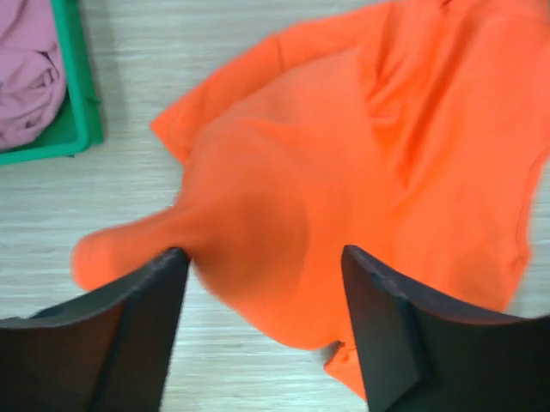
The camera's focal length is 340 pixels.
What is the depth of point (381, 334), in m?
0.099
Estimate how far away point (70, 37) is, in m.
0.355
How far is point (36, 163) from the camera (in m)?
0.421
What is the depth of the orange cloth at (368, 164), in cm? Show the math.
Actual size ≈ 43.5 cm
Endpoints: (187, 94), (526, 226)
Size in pixels = √((526 − 187)² + (226 − 94)²) = 364 px
Distance from the camera = focal length × actual size / size in pixels = 340 × 43.5 / 364 = 40.6 cm
